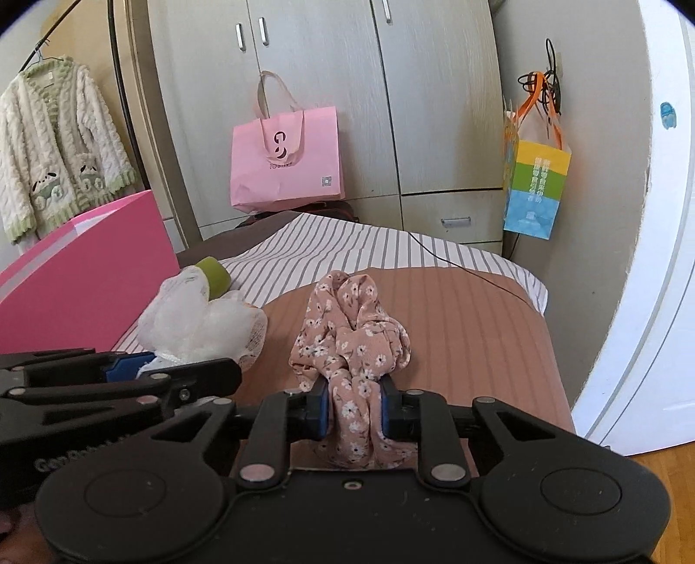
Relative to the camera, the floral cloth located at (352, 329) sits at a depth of 5.6 inches.
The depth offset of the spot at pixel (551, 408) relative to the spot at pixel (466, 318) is -2.8 inches.
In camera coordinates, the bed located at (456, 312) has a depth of 9.0 inches.
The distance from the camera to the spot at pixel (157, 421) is 3.4 inches.
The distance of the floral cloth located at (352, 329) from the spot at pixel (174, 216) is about 50.0 inches.
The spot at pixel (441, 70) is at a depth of 27.9 inches.
